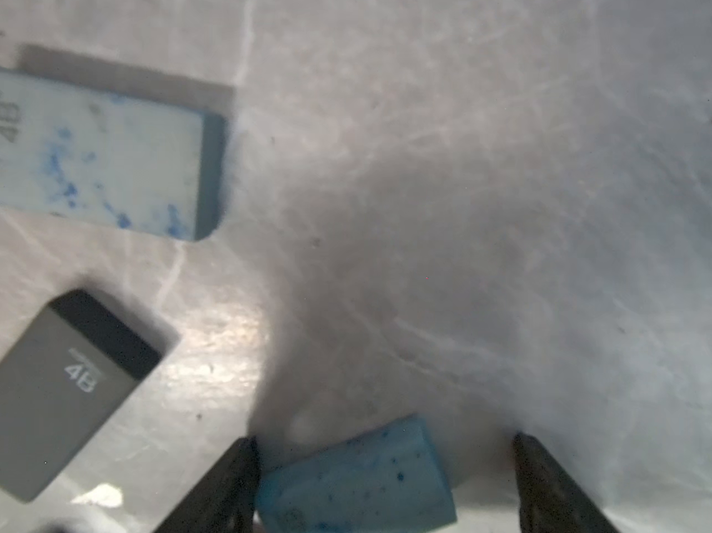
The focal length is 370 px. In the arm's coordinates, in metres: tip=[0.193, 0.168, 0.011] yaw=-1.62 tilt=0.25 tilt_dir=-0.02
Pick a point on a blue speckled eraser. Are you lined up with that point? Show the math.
Blue speckled eraser: pixel (356, 496)
Going straight down, the gripper lands at: (389, 458)
Gap right in the image ≈ -0.008 m
Gap up in the image ≈ -0.004 m
Image right, in the arm's axes = (cos(yaw), sin(yaw)) = (cos(-1.62), sin(-1.62)) = (-0.049, -0.999)
Image up, in the arm's axes = (-sin(yaw), cos(yaw)) = (0.999, -0.049)
Move = gap right × image right + gap up × image up = -0.008 × (-0.049, -0.999) + (-0.004) × (0.999, -0.049) = (-0.004, 0.008) m
New position = tip + move = (0.193, 0.168) + (-0.004, 0.008) = (0.189, 0.176) m
Distance to move = √((-0.004)² + 0.008²) = 0.009 m
Lined up (within 0.02 m)? 0.009 < 0.02, so yes
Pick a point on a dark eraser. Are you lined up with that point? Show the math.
Dark eraser: pixel (51, 392)
Going straight down, the gripper lands at: (389, 458)
Gap right in the image ≈ -0.075 m
Gap up in the image ≈ 0.022 m
Image right, in the arm's axes = (cos(yaw), sin(yaw)) = (cos(-1.62), sin(-1.62)) = (-0.049, -0.999)
Image up, in the arm's axes = (-sin(yaw), cos(yaw)) = (0.999, -0.049)
Move = gap right × image right + gap up × image up = -0.075 × (-0.049, -0.999) + 0.022 × (0.999, -0.049) = (0.026, 0.074) m
New position = tip + move = (0.193, 0.168) + (0.026, 0.074) = (0.219, 0.242) m
Distance to move = √(0.026² + 0.074²) = 0.078 m
Lined up (within 0.02 m)? 0.078 ≥ 0.02, so no
